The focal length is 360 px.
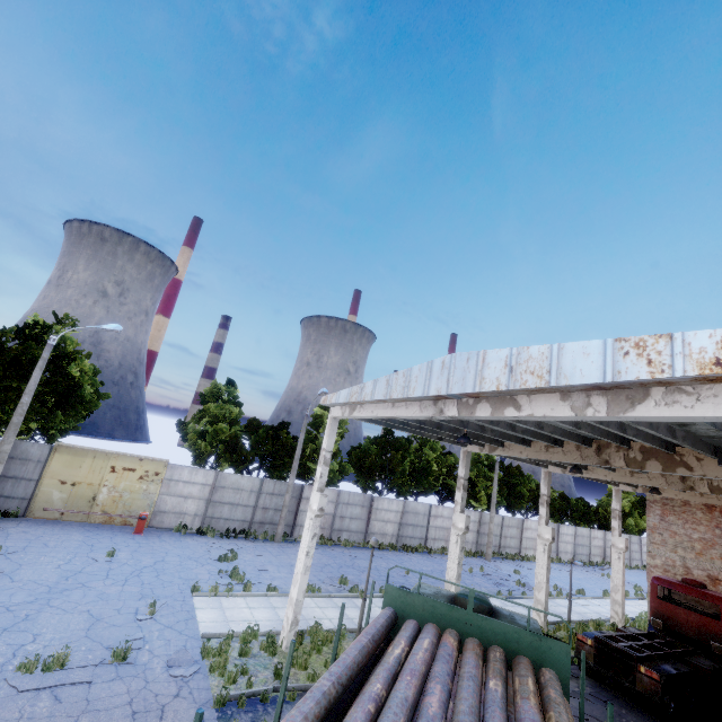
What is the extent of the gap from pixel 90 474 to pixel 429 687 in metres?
22.6

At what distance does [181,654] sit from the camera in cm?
1018

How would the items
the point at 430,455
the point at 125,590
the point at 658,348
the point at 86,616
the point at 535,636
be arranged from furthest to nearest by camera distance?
the point at 430,455 → the point at 125,590 → the point at 86,616 → the point at 535,636 → the point at 658,348

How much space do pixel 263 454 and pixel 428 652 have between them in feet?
79.2

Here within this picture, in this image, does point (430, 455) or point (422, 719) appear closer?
point (422, 719)

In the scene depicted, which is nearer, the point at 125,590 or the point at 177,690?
the point at 177,690

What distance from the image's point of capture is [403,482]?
109ft

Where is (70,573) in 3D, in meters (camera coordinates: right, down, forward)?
(-11.11, 8.13, 13.80)

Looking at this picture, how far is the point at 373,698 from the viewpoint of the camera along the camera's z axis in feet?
14.2

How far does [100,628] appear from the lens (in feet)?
35.3

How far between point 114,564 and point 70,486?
7316 millimetres

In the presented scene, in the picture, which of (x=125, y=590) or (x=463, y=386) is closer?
(x=463, y=386)

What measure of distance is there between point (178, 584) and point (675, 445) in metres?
18.2

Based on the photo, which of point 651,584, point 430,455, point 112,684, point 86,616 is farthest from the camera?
point 430,455

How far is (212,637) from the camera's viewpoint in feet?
37.6

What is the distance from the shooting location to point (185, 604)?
13.3 m

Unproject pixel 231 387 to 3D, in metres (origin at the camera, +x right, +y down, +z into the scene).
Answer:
(-13.71, 2.81, 38.31)

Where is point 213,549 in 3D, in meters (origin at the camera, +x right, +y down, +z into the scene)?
(-7.96, 10.22, 19.52)

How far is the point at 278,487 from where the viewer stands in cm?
2517

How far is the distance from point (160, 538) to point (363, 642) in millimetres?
18956

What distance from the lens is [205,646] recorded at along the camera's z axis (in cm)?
1031

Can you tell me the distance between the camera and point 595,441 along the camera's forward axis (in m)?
12.0

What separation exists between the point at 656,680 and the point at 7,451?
26.2 metres
